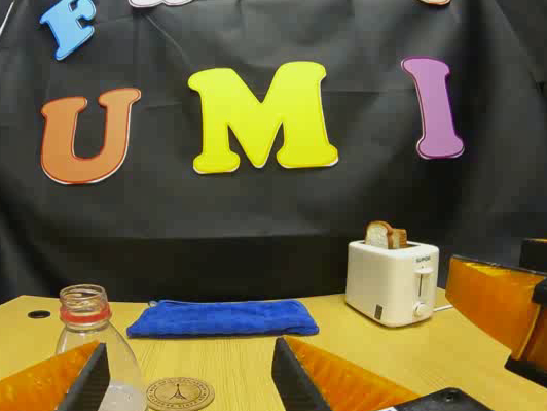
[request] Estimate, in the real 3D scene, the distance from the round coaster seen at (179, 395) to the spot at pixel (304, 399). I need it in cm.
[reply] 30.2 cm
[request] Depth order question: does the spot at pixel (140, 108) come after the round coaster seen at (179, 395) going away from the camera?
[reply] yes
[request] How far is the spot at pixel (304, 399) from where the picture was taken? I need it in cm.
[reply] 9.9 cm
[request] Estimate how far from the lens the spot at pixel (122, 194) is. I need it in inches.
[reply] 27.8 in
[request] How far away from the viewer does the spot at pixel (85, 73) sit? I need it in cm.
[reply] 72.4 cm
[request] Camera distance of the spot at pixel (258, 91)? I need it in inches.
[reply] 30.7 in
